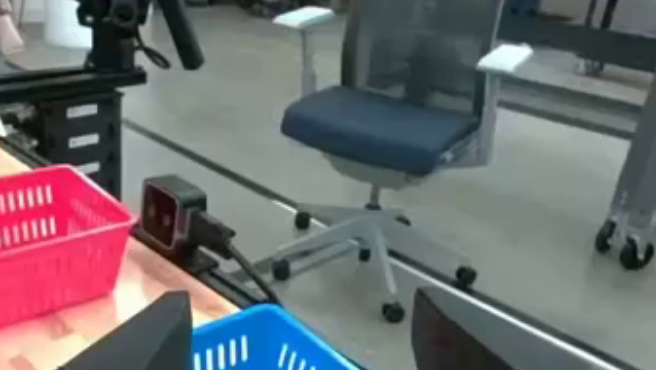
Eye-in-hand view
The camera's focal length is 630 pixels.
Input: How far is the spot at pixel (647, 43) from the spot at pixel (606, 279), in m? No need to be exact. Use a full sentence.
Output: Between the spot at pixel (647, 43) and the spot at pixel (606, 279), the distance is 1.7 m.
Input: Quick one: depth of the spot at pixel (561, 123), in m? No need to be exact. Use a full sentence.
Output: The z-distance from the camera to the spot at pixel (561, 123) is 3.8 m.
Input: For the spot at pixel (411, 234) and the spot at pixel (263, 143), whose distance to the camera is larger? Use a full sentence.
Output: Ranking the spot at pixel (411, 234) and the spot at pixel (263, 143) by depth, the farther comes out as the spot at pixel (263, 143).
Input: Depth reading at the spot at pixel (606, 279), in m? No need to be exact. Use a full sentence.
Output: The spot at pixel (606, 279) is at a depth of 2.1 m.
